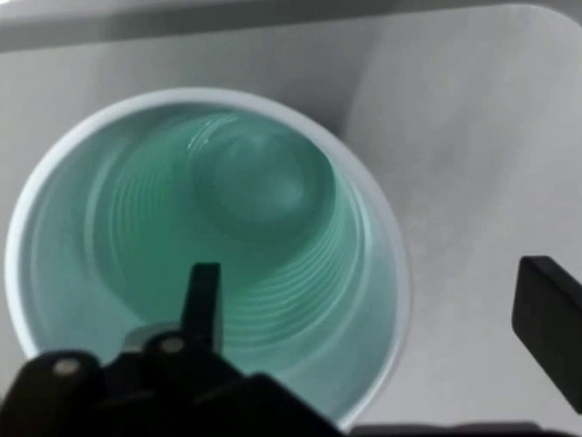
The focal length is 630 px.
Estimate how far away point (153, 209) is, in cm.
21.5
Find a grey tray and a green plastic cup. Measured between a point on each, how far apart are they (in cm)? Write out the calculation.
Grey tray: pixel (483, 57), depth ≈ 23.1 cm
Green plastic cup: pixel (197, 176), depth ≈ 24.5 cm
Gap across the image ≈ 11.5 cm
Depth gap = 24.5 - 23.1 = 1.4 cm
Straight-line distance = sqrt(gap across the image^2 + depth gap^2) = sqrt(11.5^2 + 1.4^2) = 11.6 cm
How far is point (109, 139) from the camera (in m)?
0.146
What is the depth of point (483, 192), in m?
0.245
